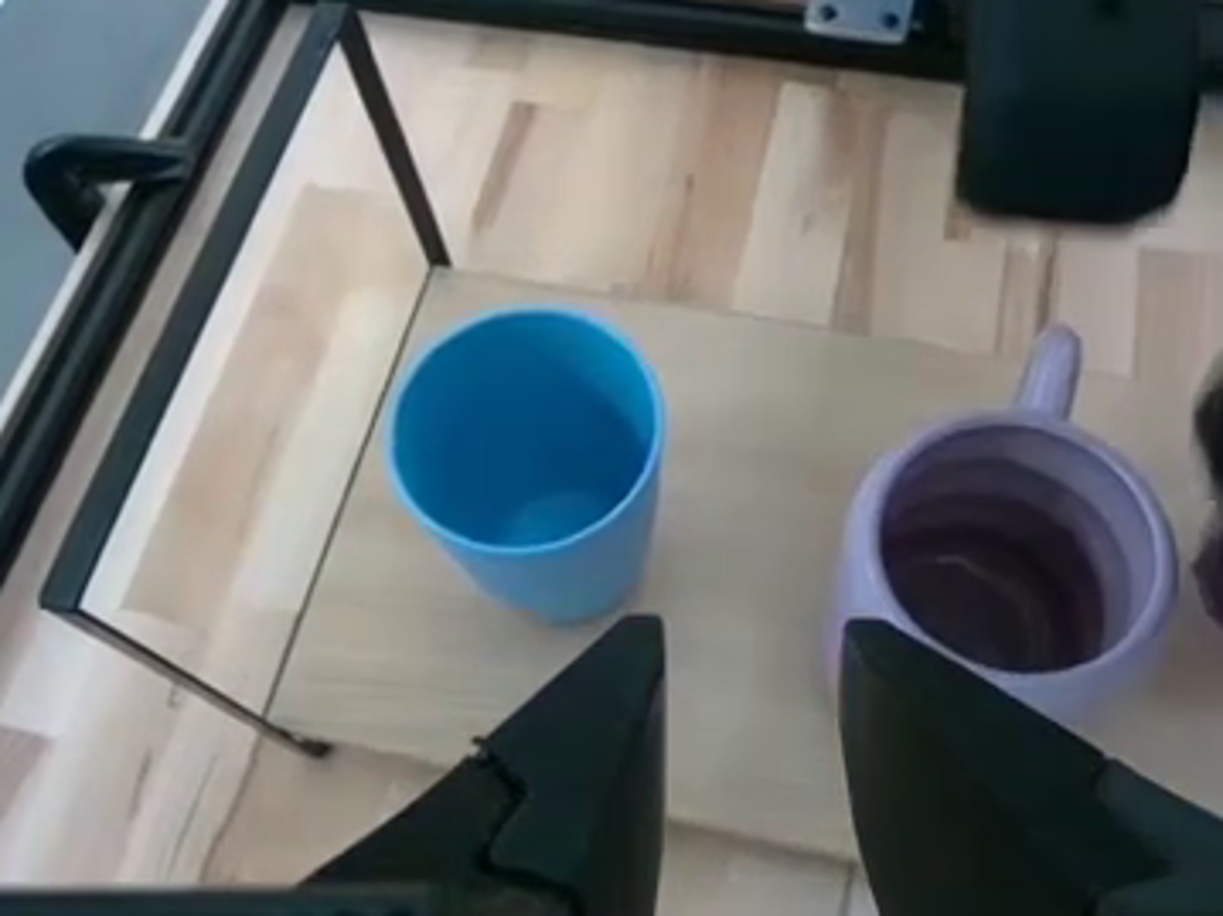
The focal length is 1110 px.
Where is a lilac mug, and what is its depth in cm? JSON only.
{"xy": [1003, 539], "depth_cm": 34.7}
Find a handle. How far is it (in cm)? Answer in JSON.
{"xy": [1057, 355], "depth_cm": 32.7}
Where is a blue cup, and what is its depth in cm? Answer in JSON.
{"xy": [526, 440], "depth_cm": 38.1}
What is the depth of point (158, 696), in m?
0.439
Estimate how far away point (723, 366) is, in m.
0.441
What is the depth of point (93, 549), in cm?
27.4
